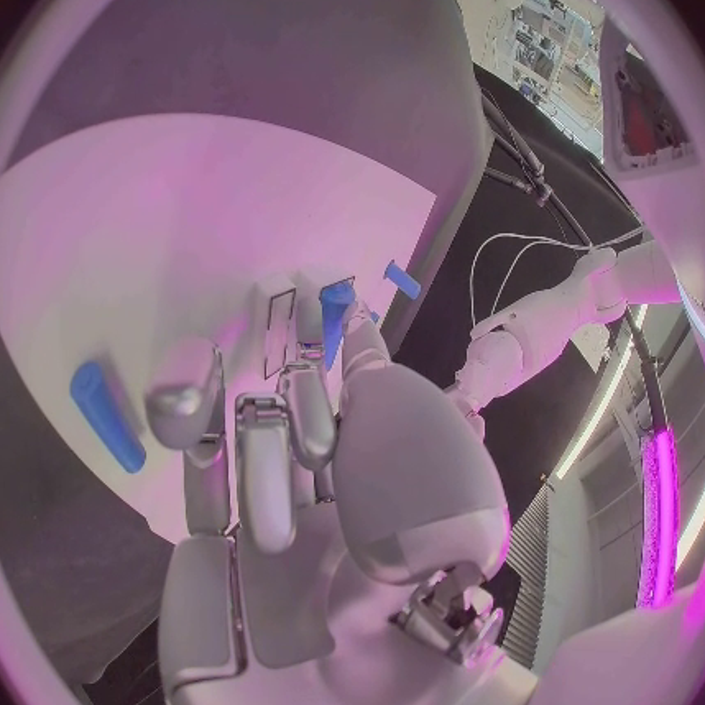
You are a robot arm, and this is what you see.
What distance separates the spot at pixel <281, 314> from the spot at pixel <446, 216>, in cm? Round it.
40 cm.
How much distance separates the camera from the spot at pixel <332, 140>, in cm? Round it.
10 cm.
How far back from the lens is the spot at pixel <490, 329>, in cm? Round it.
33 cm.
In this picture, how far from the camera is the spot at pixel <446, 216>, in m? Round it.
0.38 m.
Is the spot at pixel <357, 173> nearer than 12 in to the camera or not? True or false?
True.
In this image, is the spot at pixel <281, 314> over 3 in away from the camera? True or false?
True.
